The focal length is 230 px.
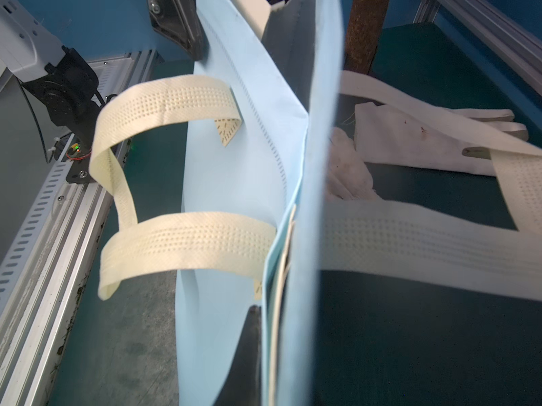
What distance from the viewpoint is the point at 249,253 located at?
89 mm

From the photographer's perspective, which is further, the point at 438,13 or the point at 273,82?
the point at 438,13

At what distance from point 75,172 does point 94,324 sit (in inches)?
10.29

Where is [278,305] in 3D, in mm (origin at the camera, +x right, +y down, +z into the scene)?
(2, 31, 75)

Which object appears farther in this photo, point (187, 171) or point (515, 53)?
point (515, 53)

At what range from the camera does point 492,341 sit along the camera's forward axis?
26.7 centimetres

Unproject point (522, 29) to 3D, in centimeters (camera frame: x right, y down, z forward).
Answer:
(43.8, -28.3, 41.3)

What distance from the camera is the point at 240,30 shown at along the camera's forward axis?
11.7 cm

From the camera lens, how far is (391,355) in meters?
0.26

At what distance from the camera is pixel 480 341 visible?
0.877ft

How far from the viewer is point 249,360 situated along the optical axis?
65mm

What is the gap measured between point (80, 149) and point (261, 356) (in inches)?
20.75

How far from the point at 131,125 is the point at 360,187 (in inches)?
12.48

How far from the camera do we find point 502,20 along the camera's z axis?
0.43 m

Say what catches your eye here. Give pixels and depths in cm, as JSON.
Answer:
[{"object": "glove", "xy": [424, 140], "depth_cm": 38.9}]

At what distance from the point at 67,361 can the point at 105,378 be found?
57 millimetres

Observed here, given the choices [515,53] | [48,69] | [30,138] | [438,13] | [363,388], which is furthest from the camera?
[438,13]

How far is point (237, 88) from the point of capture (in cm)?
11.9
